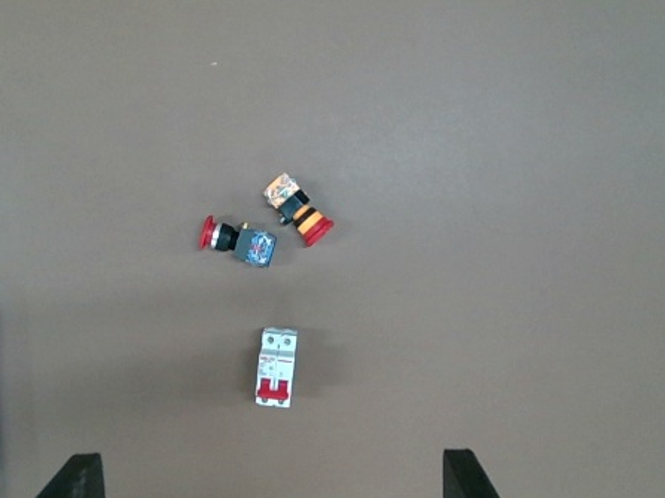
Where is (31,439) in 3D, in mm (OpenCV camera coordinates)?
(-339, 215, 631)

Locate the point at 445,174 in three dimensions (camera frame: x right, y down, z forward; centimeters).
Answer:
(12.2, -8.1, 63.1)

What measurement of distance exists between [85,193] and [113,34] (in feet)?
0.570

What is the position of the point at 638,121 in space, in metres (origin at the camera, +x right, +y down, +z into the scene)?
(0.333, -0.139, 0.635)

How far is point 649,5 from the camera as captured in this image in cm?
62.7

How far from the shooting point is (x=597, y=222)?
0.640 metres

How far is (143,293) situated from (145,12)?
0.994 ft

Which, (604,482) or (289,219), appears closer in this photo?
(289,219)

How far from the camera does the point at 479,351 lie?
0.644 meters

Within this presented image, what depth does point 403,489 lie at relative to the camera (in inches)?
25.67

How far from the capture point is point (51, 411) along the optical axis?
630 mm

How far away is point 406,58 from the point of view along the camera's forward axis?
0.621m

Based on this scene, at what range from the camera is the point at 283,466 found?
25.38 inches

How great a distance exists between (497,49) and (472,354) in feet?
1.093

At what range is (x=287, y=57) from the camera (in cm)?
61.6

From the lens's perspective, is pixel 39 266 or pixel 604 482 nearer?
pixel 39 266

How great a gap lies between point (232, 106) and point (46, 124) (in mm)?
203

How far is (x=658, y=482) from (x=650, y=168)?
35.6 cm

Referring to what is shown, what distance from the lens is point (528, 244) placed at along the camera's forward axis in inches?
25.16

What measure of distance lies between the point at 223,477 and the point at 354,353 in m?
0.206

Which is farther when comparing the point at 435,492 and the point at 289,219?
the point at 435,492
